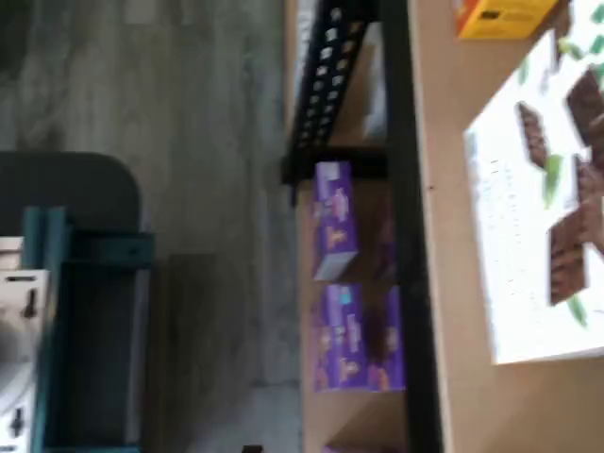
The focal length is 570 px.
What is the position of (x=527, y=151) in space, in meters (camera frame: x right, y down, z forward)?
(0.105, -0.041, 0.278)

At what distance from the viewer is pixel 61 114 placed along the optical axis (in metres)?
1.104

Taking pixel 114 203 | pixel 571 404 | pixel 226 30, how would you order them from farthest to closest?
pixel 226 30
pixel 114 203
pixel 571 404

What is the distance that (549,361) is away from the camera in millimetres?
321

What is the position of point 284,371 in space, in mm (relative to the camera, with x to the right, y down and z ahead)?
(-45, 239, 1009)

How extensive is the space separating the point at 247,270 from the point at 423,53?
73.1 cm

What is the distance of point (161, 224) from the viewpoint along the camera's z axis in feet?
3.480

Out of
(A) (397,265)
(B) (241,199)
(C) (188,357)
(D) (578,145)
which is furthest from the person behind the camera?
(B) (241,199)

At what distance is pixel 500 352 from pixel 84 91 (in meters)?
1.040

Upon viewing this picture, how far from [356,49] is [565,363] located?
474 millimetres

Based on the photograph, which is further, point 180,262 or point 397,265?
point 180,262

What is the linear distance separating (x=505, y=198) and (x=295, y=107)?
60.8 cm

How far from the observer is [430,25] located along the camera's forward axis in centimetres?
38.0

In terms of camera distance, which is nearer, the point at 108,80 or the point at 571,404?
the point at 571,404

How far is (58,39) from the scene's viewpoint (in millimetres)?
1152

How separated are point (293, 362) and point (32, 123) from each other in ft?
2.199

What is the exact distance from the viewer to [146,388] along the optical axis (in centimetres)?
97.1

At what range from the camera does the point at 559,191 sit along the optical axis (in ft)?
0.817

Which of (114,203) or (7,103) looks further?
(7,103)

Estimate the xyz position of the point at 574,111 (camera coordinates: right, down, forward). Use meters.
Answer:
(0.111, -0.052, 0.240)

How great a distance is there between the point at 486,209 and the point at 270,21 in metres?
1.021

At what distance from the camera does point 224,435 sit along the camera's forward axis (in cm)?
96.4

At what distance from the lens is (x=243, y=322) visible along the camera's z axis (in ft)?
3.363
